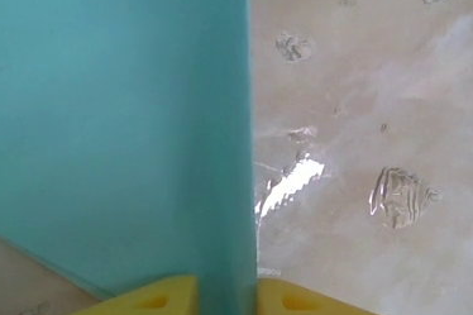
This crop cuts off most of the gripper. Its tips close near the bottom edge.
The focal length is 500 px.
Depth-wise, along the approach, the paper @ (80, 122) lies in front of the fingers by 0.7 cm.
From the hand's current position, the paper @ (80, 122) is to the left.
